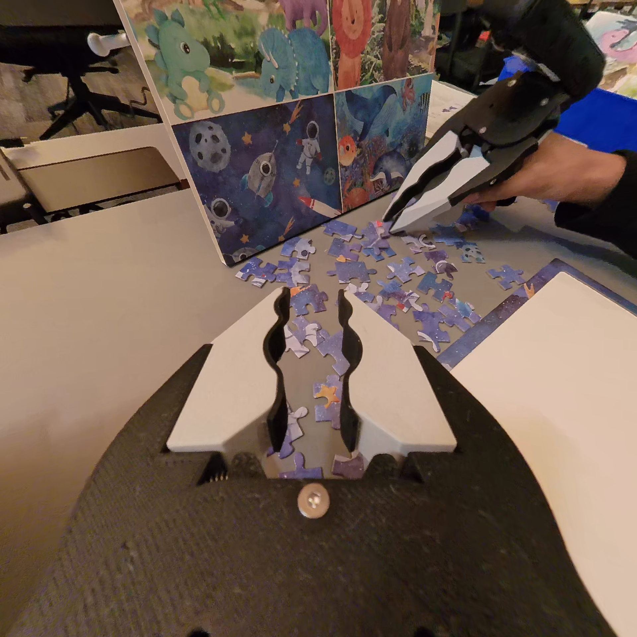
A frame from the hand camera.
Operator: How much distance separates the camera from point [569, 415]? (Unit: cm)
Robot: Point [569, 415] is at a depth of 20.2 centimeters.
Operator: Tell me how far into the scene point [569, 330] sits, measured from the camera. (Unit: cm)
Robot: The distance from the camera to point [569, 330] is 24.8 centimeters.
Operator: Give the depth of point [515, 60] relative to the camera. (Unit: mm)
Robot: The estimated depth of point [515, 60] from the camera is 390 millimeters.
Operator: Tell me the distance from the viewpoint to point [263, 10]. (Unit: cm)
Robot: In camera coordinates, point [263, 10] has a depth of 18.4 centimeters.
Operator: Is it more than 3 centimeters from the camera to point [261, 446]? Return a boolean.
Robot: True
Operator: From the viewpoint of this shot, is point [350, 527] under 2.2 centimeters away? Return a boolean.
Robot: False
